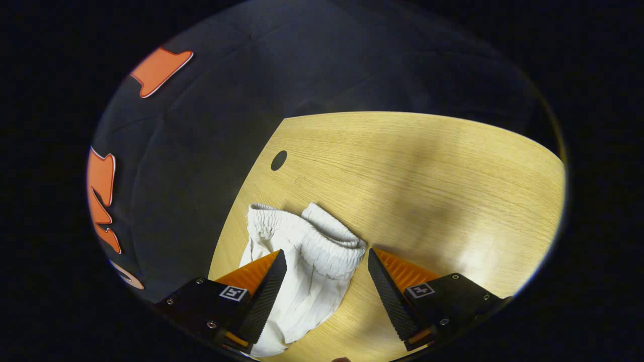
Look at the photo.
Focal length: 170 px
Query: Pixel [422, 93] or the gathered elastic waist at [327, 241]: which one is nearer the camera?
Result: the gathered elastic waist at [327, 241]
Query: Okay, pixel [454, 231] versus pixel [354, 215]: which one's closer to the camera?
Result: pixel [454, 231]
Query: What depth does the camera see pixel [220, 118] at (centimeters)?
Result: 33.6 centimetres
Query: is pixel [308, 266] further away than 30 centimetres from cam
(yes/no)
Result: no
Query: Estimate the camera's range to pixel [421, 173]. Measure in centimeters.
Result: 15.3 centimetres
Query: Along the viewing direction, how far away is pixel [243, 280] (centimeters)?
Result: 8.0 centimetres
